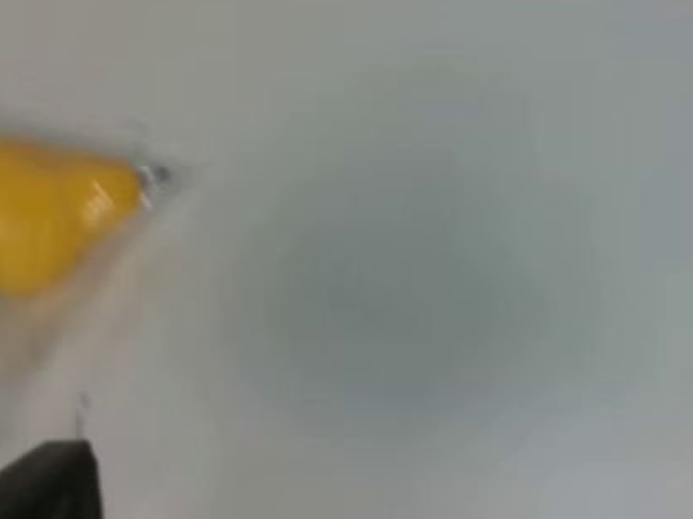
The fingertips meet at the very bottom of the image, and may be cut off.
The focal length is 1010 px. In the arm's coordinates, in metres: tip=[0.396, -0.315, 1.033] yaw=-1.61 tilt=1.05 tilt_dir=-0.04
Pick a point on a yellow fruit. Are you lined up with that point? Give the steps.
Yellow fruit: at (20, 207)
Spot straight below the gripper: below the picture
Error right in the picture ~ -0.213 m
Error up in the picture ~ 0.274 m
Picture right, in the arm's axes = (cos(yaw), sin(yaw)) = (cos(-1.61), sin(-1.61)) = (-0.039, -0.999)
Picture up, in the arm's axes = (-sin(yaw), cos(yaw)) = (0.999, -0.039)
Move = error right * picture right + error up * picture up = -0.213 * (-0.039, -0.999) + 0.274 * (0.999, -0.039) = (0.282, 0.202) m
New position = tip + move = (0.396, -0.315) + (0.282, 0.202) = (0.678, -0.113) m
Distance to move = sqrt(0.282**2 + 0.202**2) = 0.347 m
Lined up (within 0.02 m)? 0.347 >= 0.02, so no
